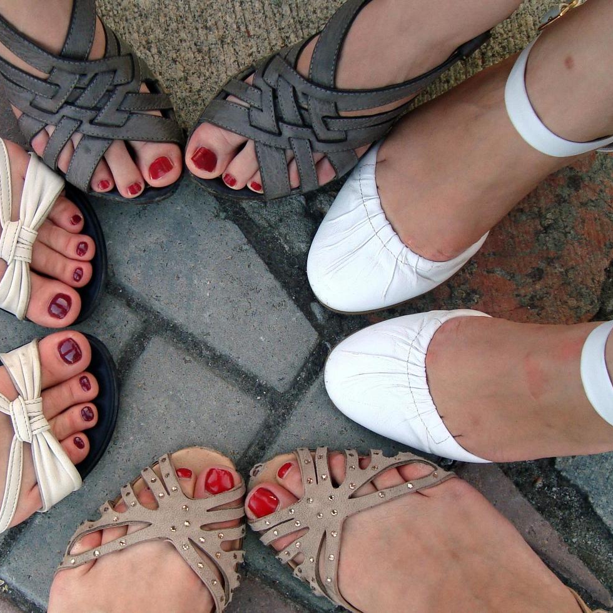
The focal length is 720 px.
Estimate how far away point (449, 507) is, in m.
0.43
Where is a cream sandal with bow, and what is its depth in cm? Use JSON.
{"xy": [10, 230], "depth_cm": 42.0}
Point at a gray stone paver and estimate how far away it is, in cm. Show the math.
Position in the image: (138, 440)
Endpoints: (5, 579), (216, 377)
Apparent span = √((216 - 5)² + (579 - 377)²) = 292 px
Actual span ≈ 18.5 cm
Depth = focal length × actual span / apparent span = 720 × 18.5 / 292 = 45.6 cm
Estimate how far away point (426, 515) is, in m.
0.43
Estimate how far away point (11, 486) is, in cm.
42.3
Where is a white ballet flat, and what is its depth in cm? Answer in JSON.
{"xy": [376, 246], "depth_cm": 42.2}
